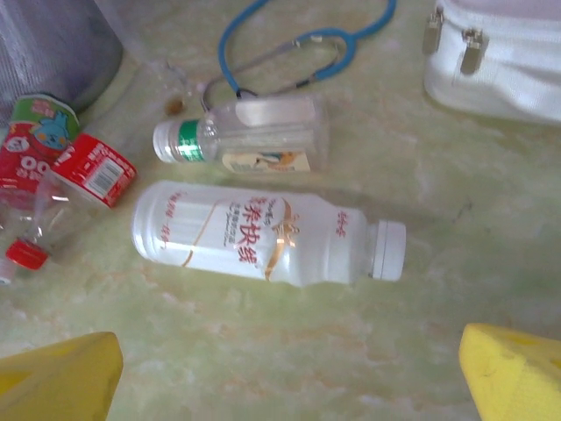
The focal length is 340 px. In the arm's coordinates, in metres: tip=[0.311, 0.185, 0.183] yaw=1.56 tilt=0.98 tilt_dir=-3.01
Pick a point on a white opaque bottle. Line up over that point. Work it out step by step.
White opaque bottle: at (255, 231)
Going straight down, the gripper lands at: (342, 383)
Gap right in the picture ≈ -0.042 m
Gap up in the picture ≈ 0.089 m
Picture right, in the arm's axes = (cos(yaw), sin(yaw)) = (cos(1.56), sin(1.56)) = (0.011, 1.000)
Picture up, in the arm's axes = (-sin(yaw), cos(yaw)) = (-1.000, 0.011)
Move = gap right × picture right + gap up × picture up = -0.042 × (0.011, 1.000) + 0.089 × (-1.000, 0.011) = (-0.089, -0.041) m
Target = tip + move = (0.311, 0.185) + (-0.089, -0.041) = (0.222, 0.144) m
Length of the move = √((-0.089)² + (-0.041)²) = 0.098 m
Lined up to begin with (within 0.02 m)? 0.098 ≥ 0.02, so no
